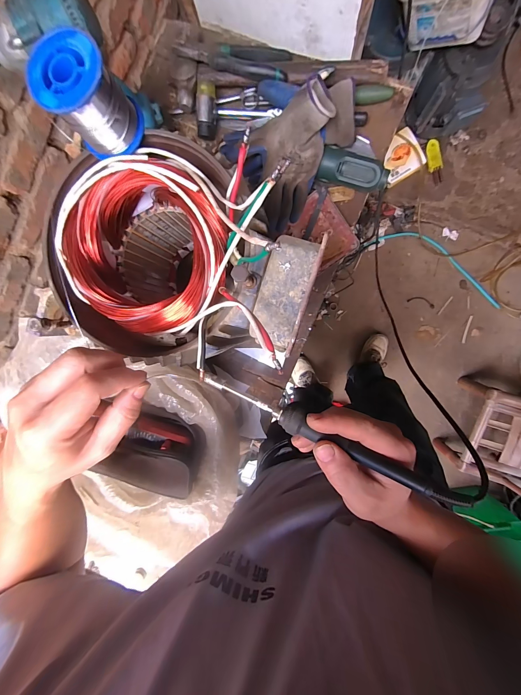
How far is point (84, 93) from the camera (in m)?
0.217
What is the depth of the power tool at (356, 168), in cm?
46.3
